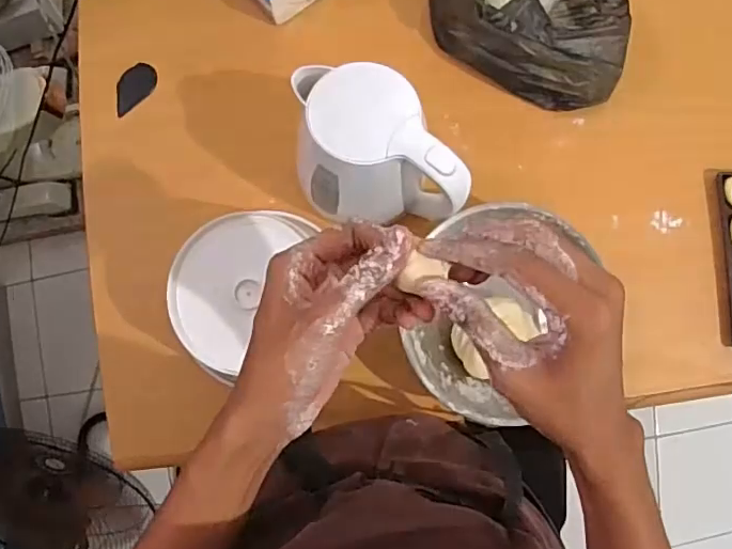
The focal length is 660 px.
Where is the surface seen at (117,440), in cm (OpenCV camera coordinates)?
(-31.2, 20.2, 76.5)

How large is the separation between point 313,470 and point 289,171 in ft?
1.406

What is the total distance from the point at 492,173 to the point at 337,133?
0.282 m

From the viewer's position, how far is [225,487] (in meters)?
0.353

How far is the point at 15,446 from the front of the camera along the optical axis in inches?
45.06

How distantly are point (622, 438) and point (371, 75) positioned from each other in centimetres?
40.1

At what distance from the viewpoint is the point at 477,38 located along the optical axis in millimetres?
778

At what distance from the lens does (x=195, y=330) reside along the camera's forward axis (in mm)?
642

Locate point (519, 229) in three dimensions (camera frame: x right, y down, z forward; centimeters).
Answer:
(7.8, -2.4, 32.8)

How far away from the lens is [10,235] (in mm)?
1487

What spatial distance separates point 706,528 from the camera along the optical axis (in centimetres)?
146.3

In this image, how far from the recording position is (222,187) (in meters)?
0.809

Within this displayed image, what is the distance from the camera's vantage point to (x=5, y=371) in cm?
141.5

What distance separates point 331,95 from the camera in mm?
595

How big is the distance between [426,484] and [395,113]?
0.327 m

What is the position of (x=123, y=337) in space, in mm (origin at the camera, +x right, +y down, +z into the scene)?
(-298, 72, 773)

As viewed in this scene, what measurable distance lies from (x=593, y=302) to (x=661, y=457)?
1.383m
